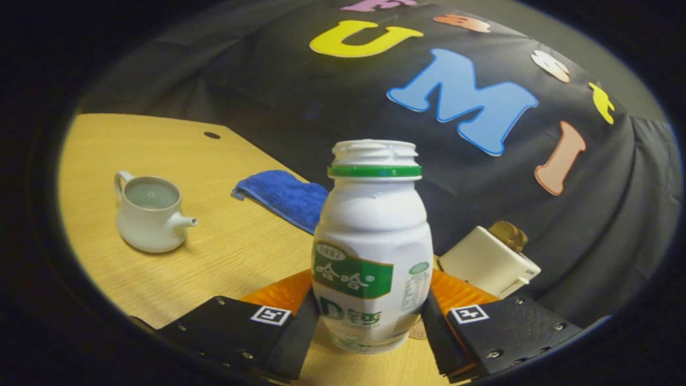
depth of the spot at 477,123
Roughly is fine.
Roughly 0.40 metres.
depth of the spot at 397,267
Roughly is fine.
Roughly 0.08 metres.
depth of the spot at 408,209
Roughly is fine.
Roughly 0.08 metres.
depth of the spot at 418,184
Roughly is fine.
Roughly 0.48 metres.
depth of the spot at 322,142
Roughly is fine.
Roughly 0.52 metres.
